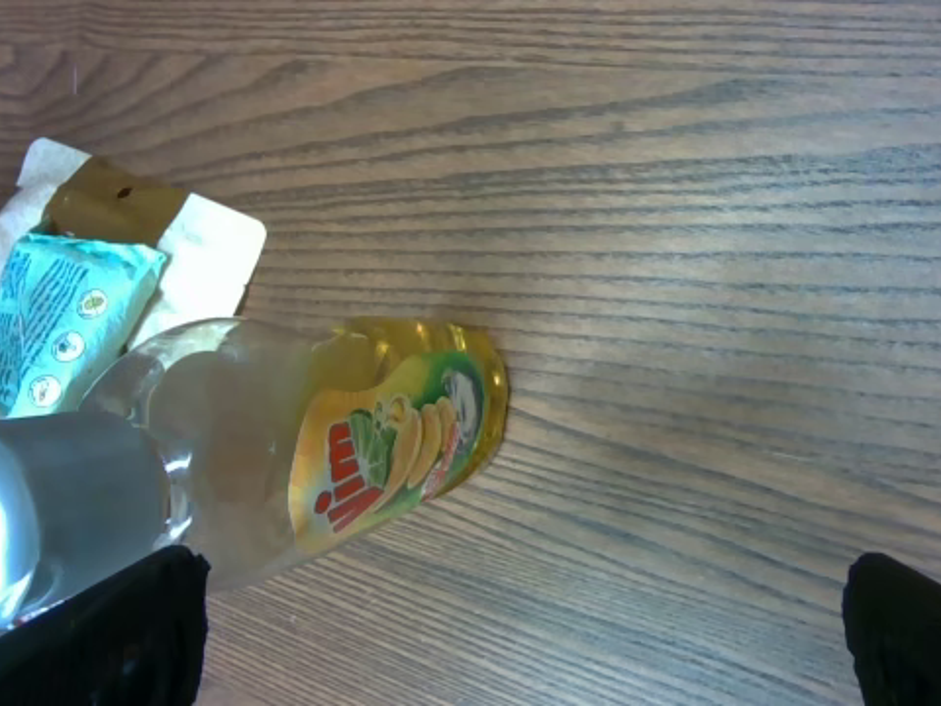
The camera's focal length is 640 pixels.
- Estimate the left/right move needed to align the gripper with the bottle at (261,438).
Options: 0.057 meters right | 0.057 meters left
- 0.057 meters left
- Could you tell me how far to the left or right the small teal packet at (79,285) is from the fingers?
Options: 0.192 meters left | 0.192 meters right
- 0.192 meters left
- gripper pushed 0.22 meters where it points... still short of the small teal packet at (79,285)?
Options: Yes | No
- No
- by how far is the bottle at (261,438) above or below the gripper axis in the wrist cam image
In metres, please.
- 0.002 meters up
